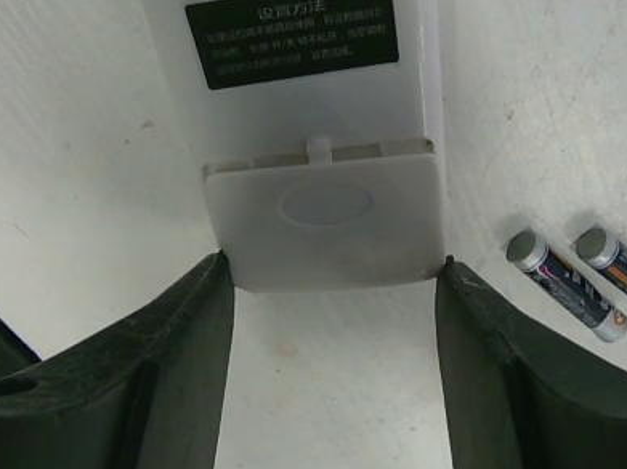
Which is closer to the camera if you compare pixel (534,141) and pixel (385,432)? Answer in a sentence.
Between pixel (385,432) and pixel (534,141), the nearer to the camera turns out to be pixel (534,141).

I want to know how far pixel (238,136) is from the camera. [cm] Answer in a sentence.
In camera coordinates, pixel (238,136) has a depth of 13 centimetres.

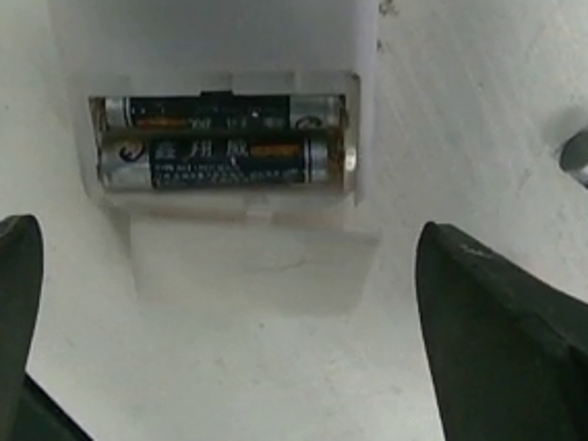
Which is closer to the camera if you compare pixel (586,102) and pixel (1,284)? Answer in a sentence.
Between pixel (1,284) and pixel (586,102), the nearer to the camera turns out to be pixel (1,284).

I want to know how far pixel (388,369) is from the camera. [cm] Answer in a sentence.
In camera coordinates, pixel (388,369) has a depth of 20 centimetres.

